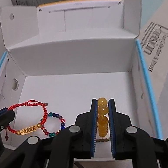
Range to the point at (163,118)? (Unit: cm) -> Close to 27.3 centimetres.
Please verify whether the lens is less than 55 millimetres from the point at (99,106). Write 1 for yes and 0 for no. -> 0
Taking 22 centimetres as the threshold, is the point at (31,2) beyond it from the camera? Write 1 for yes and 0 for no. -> 1
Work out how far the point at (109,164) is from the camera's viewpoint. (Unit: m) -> Approximately 0.250 metres.
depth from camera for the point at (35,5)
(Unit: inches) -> Somewhere near 22.9 inches.
